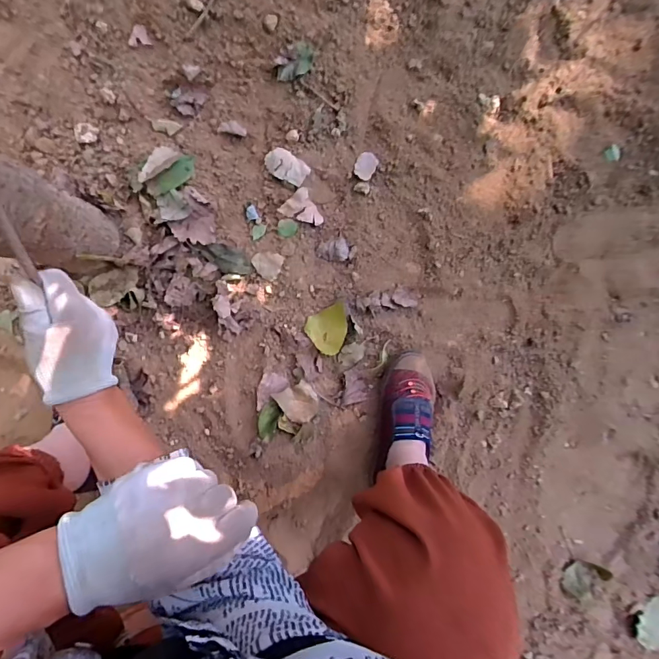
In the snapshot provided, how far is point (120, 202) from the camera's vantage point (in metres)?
0.647

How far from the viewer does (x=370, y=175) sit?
701 millimetres

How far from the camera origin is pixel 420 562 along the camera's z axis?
300 millimetres

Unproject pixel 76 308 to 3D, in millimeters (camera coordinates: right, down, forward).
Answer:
(-211, -17, 356)

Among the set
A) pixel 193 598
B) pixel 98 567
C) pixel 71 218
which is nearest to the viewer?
pixel 98 567

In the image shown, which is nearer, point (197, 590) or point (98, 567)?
point (98, 567)

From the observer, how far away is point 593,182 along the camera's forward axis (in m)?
0.762

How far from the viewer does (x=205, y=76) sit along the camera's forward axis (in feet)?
2.200

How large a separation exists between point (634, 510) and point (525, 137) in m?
0.624

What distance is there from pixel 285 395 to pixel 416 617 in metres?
0.414

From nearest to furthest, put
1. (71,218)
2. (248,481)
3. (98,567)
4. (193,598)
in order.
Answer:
(98,567), (193,598), (71,218), (248,481)

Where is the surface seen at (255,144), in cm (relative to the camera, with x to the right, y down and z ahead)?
(-11.9, -29.8, 68.7)

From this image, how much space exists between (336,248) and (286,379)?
0.735ft

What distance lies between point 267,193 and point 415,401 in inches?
15.89

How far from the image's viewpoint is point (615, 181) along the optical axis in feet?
2.529

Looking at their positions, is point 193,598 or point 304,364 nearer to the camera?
point 193,598

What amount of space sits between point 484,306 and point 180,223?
0.508 metres

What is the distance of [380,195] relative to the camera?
0.702 metres

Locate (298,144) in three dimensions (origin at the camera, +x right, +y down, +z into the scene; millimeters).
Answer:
(-51, -298, 685)

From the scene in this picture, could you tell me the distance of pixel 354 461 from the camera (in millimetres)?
678

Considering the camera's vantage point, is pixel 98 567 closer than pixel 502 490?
Yes

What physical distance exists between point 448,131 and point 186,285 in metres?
0.503

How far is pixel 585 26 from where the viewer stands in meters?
0.741
